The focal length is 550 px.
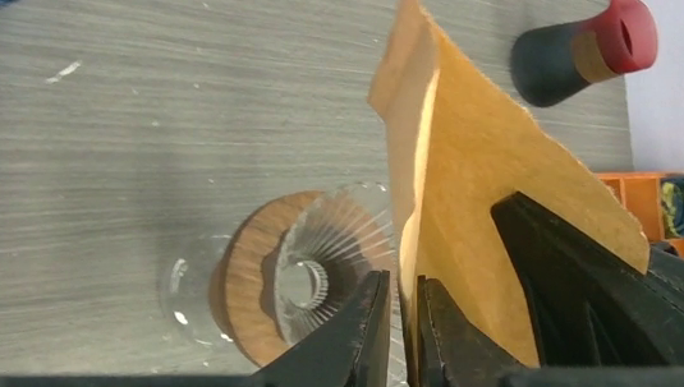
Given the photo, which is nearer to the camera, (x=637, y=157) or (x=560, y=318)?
(x=560, y=318)

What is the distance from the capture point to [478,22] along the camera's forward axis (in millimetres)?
589

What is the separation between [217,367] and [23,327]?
0.402ft

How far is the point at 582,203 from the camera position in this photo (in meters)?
0.141

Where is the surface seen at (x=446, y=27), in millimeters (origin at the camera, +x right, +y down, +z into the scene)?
(108, -169, 565)

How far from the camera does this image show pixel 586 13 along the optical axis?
70.1 cm

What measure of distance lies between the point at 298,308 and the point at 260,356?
3.5 cm

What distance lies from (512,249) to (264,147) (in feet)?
1.018

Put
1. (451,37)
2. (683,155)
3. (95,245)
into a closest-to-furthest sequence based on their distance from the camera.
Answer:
(95,245), (451,37), (683,155)

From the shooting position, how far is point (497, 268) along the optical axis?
0.525 ft

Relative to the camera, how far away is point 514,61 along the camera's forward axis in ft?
1.980

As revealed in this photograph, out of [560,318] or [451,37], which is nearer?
[560,318]

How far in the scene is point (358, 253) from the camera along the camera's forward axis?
0.998 feet

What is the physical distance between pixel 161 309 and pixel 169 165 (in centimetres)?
10.0

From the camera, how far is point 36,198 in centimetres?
36.1

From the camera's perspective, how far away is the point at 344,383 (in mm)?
74

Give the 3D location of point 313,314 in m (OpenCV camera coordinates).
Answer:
(-0.014, 0.066, 0.298)

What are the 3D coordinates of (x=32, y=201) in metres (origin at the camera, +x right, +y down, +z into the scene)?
(-0.187, 0.005, 0.359)

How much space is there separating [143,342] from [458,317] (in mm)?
322

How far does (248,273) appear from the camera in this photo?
27.1 cm

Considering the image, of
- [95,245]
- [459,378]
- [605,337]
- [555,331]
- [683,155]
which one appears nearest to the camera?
[459,378]

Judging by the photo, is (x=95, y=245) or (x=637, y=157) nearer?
(x=95, y=245)

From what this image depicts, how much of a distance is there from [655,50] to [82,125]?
517 millimetres
